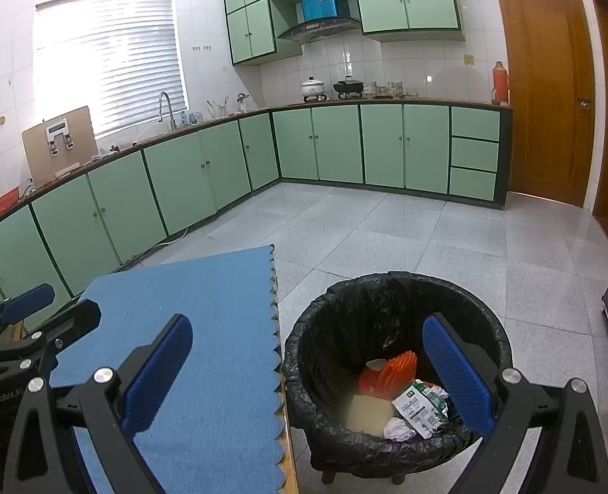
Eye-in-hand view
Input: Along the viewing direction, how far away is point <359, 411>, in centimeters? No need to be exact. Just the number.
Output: 44
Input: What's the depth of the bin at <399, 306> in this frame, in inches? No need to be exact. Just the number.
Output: 19
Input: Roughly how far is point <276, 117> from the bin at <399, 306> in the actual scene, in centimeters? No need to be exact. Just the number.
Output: 237
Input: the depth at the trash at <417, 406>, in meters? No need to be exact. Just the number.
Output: 0.41
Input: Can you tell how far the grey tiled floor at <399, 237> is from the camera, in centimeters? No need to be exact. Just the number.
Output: 157
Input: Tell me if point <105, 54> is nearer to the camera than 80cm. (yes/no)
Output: No
